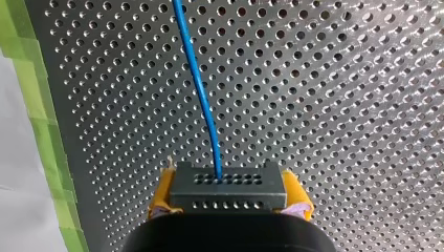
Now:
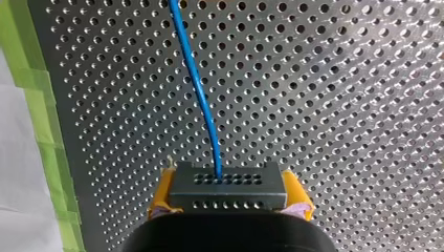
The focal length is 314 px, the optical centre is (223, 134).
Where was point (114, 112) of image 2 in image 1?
[111, 100]
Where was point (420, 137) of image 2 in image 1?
[424, 126]
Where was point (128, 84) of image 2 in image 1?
[125, 71]
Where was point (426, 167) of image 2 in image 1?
[429, 157]
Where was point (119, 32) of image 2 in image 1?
[116, 16]
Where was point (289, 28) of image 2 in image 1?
[292, 14]
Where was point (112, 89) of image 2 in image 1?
[109, 76]
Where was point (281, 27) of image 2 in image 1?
[283, 13]
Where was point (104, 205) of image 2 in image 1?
[102, 193]
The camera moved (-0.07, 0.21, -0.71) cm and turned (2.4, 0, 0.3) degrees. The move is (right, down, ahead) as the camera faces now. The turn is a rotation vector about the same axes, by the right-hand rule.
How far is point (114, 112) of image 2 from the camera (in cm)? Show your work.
Match in image 1: (111, 100)
Lens distortion: small
Corrected for the turn = (111, 100) rotated by (-2.4, 0, -0.3) degrees = (111, 114)
Parallax in x = 111 - 114 = -3 px, too small to triangulate
Depth ≈ 39.9 cm
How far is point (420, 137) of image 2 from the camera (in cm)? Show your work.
Match in image 1: (424, 126)
Lens distortion: small
Corrected for the turn = (424, 126) rotated by (-2.4, 0, -0.3) degrees = (424, 138)
Parallax in x = 424 - 420 = 4 px, too small to triangulate
Depth ≈ 35.9 cm
